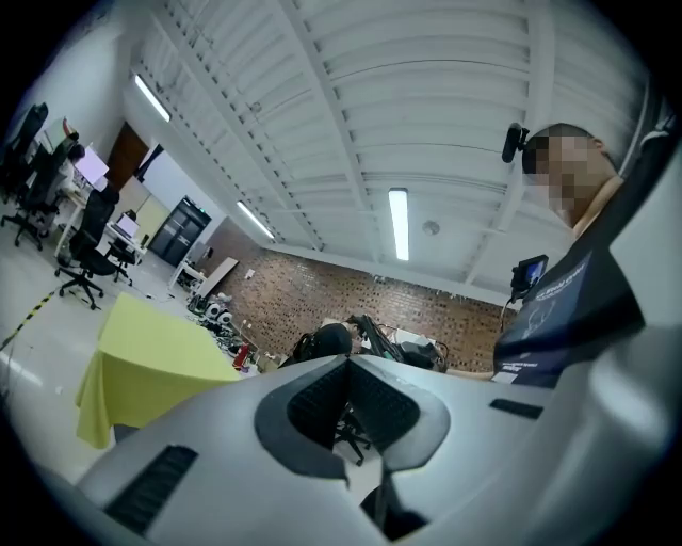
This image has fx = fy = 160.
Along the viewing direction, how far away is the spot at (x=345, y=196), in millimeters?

From the lens, the spot at (x=345, y=196) is about 2342 mm away.

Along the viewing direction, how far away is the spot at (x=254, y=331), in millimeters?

From the viewpoint of this photo, the spot at (x=254, y=331) is 3404 mm away.

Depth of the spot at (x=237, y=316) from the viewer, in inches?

The distance between the lens and the spot at (x=237, y=316) is 149.6 in.

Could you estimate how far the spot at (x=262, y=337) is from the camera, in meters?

The spot at (x=262, y=337) sits 3.255 m from the camera.

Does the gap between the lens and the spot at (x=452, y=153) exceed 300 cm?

no

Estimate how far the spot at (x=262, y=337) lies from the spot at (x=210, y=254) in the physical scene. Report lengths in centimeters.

Going straight from the spot at (x=210, y=254) to the spot at (x=262, y=337) covers 547.9 cm.

